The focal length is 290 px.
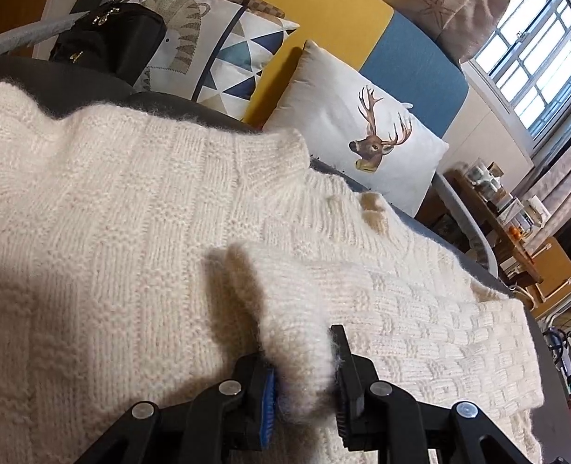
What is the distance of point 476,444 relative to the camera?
1.64 inches

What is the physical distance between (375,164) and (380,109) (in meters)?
0.144

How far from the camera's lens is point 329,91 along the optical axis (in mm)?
606

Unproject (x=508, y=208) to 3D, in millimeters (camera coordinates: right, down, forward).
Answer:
(968, -133, 972)

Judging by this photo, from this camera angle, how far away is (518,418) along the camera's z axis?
0.150 meters

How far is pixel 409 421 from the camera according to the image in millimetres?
55

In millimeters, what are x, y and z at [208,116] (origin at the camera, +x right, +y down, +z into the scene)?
(-69, -105, 236)

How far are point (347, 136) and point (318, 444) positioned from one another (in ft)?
2.126

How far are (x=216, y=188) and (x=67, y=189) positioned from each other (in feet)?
0.265

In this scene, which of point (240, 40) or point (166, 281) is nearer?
point (166, 281)

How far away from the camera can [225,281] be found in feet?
0.392

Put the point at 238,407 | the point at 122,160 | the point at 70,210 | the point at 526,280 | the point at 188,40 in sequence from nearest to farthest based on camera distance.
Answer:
the point at 238,407 < the point at 70,210 < the point at 122,160 < the point at 188,40 < the point at 526,280

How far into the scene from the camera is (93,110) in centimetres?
13.2

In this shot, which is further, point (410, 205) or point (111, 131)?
point (410, 205)

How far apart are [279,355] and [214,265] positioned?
0.169 ft

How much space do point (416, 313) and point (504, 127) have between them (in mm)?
1485

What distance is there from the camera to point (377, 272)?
0.178m

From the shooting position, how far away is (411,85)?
28.29 inches

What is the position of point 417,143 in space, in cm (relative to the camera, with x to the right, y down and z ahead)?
(35.5, -25.0, 69.8)

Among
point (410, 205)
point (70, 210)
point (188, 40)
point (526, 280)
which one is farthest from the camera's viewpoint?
point (526, 280)

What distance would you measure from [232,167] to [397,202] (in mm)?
688

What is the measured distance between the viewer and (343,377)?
0.079m

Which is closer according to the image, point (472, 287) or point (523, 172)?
point (472, 287)
